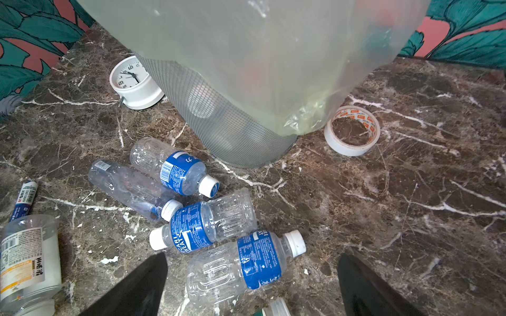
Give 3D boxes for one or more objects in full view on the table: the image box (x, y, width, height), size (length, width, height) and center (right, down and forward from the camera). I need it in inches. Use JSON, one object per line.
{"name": "clear plastic bottle", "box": [130, 137, 89, 61], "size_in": [6.4, 2.3, 2.5], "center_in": [-5.2, 1.0, 12.4]}

